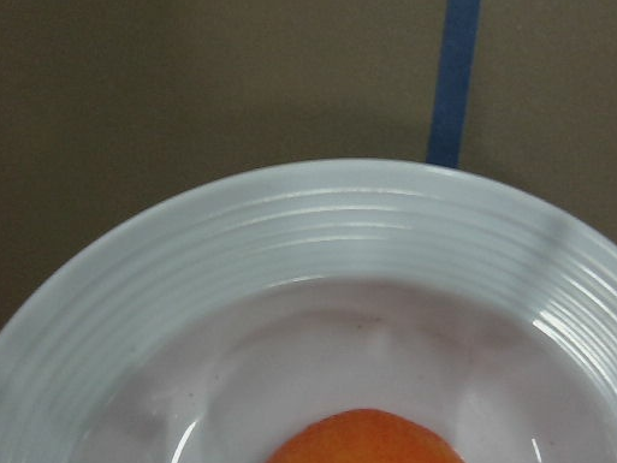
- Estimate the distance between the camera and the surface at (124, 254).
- 5.3 inches
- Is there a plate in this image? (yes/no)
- yes
